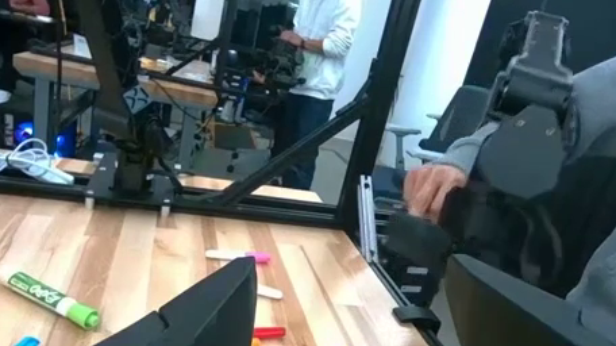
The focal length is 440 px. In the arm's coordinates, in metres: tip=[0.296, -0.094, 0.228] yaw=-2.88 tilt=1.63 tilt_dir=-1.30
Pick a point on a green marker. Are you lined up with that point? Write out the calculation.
Green marker: pixel (20, 283)
Spot straight below the gripper: below the picture
Offset right in the picture ≈ -0.267 m
Offset up in the picture ≈ 0.285 m
Picture right, in the arm's axes = (cos(yaw), sin(yaw)) = (cos(-2.88), sin(-2.88)) = (-0.966, -0.259)
Picture up, in the arm's axes = (-sin(yaw), cos(yaw)) = (0.259, -0.966)
Move = offset right × picture right + offset up × picture up = -0.267 × (-0.966, -0.259) + 0.285 × (0.259, -0.966) = (0.332, -0.206) m
Target = tip + move = (0.296, -0.094) + (0.332, -0.206) = (0.628, -0.300) m
Distance to move = √(0.332² + (-0.206)²) = 0.391 m
Lined up (within 0.02 m)? 0.391 ≥ 0.02, so no
